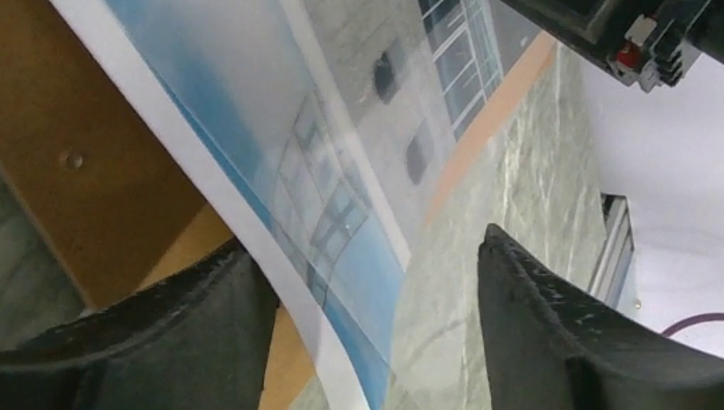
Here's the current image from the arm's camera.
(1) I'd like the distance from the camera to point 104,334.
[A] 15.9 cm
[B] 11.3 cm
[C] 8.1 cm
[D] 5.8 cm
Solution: C
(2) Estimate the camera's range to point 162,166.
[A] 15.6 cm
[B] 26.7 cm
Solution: A
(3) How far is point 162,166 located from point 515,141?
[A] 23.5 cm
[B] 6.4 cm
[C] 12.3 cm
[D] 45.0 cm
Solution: A
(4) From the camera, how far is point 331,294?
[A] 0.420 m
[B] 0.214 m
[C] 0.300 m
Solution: B
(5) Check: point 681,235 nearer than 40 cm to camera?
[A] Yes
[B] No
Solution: B
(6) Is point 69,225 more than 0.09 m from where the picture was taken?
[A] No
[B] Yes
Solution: B
